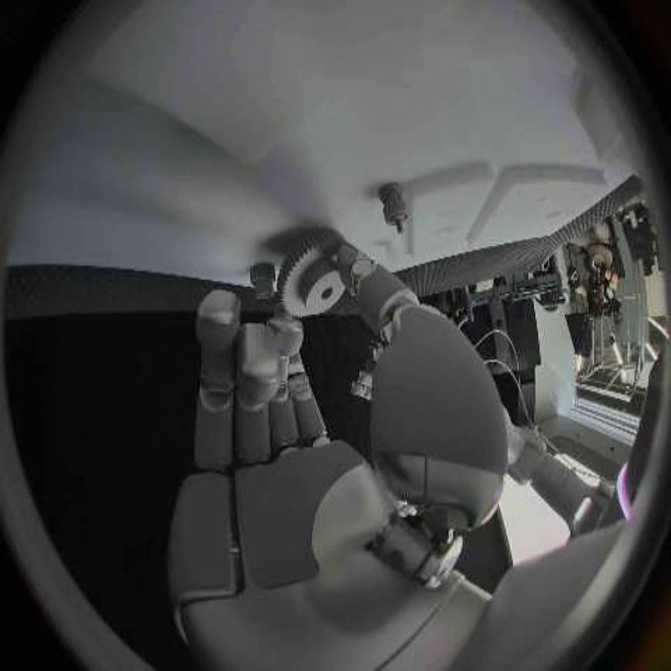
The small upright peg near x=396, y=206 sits 83mm from the camera.
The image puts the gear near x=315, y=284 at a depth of 137mm.
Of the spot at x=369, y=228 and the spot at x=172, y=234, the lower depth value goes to the spot at x=172, y=234.
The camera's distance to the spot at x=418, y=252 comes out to 173mm.
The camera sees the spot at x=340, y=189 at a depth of 85mm.
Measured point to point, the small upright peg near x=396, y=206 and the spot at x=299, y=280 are 78mm apart.
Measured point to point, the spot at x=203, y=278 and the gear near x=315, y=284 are 95mm apart.
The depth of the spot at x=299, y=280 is 134mm.
